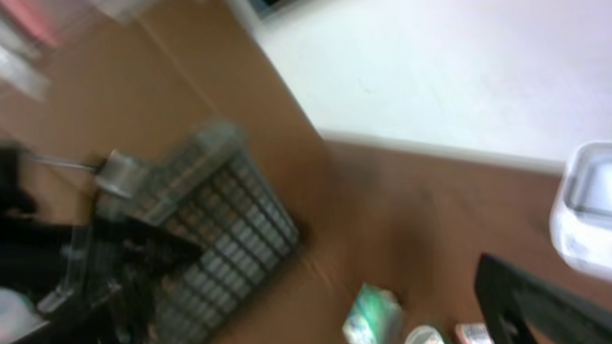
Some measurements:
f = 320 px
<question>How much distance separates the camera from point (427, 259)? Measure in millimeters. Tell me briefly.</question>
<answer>Maybe 482 millimetres.</answer>
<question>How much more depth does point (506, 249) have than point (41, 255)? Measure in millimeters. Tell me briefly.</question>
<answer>Approximately 165 millimetres.</answer>
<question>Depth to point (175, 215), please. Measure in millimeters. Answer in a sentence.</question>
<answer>That's 479 millimetres.</answer>
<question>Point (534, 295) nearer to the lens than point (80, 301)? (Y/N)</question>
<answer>Y.</answer>
